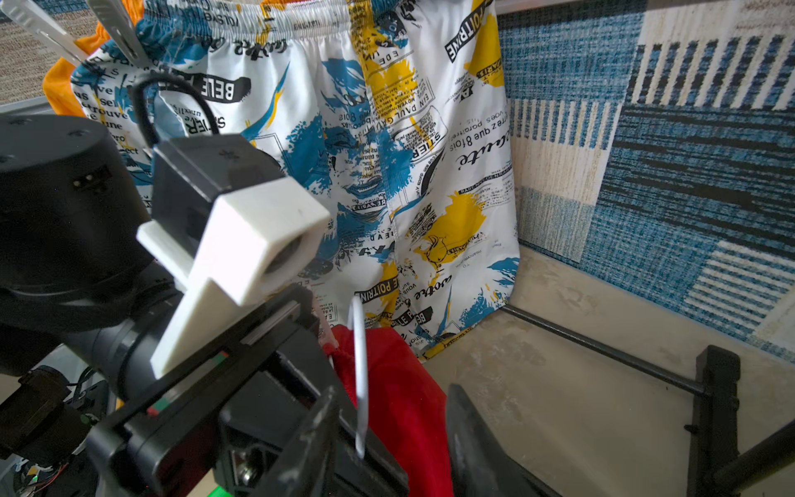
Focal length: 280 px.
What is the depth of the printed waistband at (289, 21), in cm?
22.0
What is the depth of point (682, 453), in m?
0.285
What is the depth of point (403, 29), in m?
0.280
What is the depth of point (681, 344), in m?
0.365
